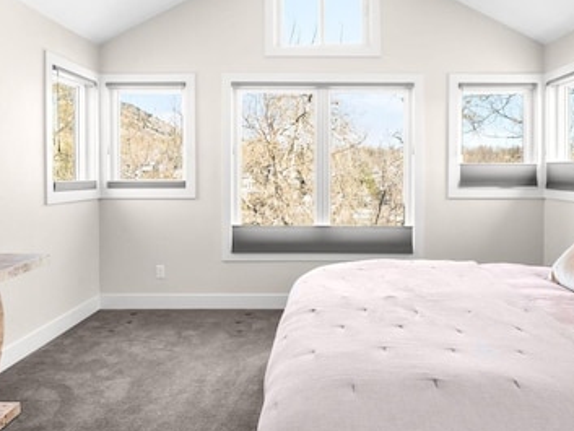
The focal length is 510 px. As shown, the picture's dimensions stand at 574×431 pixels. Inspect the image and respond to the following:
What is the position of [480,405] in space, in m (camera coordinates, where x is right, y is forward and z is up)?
(0.46, 1.19, -0.45)

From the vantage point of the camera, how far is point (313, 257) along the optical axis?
4.56m

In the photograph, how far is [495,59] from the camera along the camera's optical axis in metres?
4.33

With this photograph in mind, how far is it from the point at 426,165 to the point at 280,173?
4.33ft

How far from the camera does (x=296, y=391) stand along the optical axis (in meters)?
1.34

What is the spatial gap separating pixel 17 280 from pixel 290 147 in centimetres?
236

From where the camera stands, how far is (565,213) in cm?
404

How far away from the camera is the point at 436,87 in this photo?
4.37 meters

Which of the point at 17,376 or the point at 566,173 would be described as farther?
the point at 566,173

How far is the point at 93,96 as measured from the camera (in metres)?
4.58

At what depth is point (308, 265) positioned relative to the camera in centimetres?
456

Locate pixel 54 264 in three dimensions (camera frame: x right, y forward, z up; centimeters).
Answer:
(-171, 394, -35)

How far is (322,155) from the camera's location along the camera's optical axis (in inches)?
181

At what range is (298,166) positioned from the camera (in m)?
4.63

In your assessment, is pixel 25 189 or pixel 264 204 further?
pixel 264 204

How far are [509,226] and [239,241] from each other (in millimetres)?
2431

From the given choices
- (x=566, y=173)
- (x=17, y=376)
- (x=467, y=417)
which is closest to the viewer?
(x=467, y=417)

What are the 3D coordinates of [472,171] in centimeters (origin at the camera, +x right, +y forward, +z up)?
(167, 444, 40)

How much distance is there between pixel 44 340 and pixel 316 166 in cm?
252

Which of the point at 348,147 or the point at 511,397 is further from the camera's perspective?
the point at 348,147

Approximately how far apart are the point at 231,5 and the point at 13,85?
193 cm

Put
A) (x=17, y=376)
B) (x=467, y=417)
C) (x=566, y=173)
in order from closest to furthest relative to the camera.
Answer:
(x=467, y=417), (x=17, y=376), (x=566, y=173)

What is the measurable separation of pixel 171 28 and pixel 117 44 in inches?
19.7
